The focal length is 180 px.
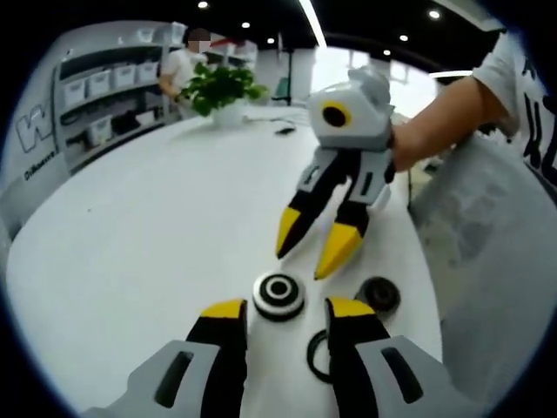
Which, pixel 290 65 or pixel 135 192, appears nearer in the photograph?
pixel 135 192

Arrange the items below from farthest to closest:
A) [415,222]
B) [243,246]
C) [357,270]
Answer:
[415,222] → [243,246] → [357,270]

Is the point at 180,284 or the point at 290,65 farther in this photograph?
the point at 290,65

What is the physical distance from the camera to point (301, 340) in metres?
0.12

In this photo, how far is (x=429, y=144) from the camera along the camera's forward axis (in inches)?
7.08

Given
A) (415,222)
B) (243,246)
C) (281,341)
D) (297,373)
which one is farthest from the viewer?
(415,222)

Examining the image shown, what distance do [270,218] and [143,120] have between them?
2470 mm

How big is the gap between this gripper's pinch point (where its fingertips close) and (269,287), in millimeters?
26

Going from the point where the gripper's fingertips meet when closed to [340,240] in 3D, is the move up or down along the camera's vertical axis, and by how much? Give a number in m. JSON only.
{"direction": "up", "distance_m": 0.038}

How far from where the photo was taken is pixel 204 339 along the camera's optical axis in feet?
0.21

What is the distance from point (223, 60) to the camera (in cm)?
230.1

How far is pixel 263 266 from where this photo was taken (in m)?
0.18

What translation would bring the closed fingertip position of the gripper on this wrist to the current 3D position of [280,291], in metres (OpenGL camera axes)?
(-0.006, -0.002, -0.020)

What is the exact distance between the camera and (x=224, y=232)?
21.2 cm

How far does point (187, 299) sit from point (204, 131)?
2.351 feet

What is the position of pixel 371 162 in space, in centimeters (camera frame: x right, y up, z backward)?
(8.2, 4.8, -15.6)

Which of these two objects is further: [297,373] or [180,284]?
[180,284]

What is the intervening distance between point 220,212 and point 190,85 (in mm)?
662

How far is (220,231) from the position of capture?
212 millimetres

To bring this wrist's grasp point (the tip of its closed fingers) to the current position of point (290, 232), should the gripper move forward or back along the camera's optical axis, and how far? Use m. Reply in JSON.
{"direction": "forward", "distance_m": 0.057}

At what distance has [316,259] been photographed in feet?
0.61

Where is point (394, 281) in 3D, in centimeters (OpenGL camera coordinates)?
(11.7, -7.2, -16.1)

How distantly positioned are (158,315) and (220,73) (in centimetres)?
78.6

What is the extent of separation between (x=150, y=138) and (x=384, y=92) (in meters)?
0.99

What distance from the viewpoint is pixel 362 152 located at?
16.7cm

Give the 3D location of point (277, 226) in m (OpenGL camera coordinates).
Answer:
(-0.008, -0.016, -0.224)

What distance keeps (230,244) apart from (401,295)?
192 mm
